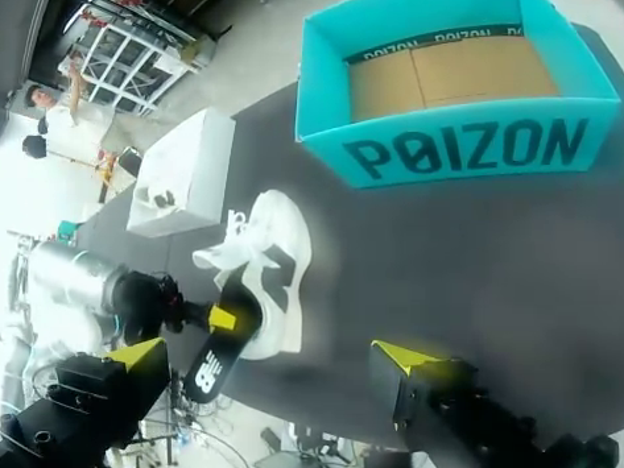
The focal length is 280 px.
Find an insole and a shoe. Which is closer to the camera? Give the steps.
Insole: at (213, 367), depth ≈ 35.1 cm
Shoe: at (273, 241), depth ≈ 43.9 cm
Comparison: 35.1 < 43.9
Answer: insole
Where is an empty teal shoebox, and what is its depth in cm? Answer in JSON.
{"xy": [458, 150], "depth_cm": 25.8}
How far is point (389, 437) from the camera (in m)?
0.30
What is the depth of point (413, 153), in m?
0.29
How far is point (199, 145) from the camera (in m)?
0.60
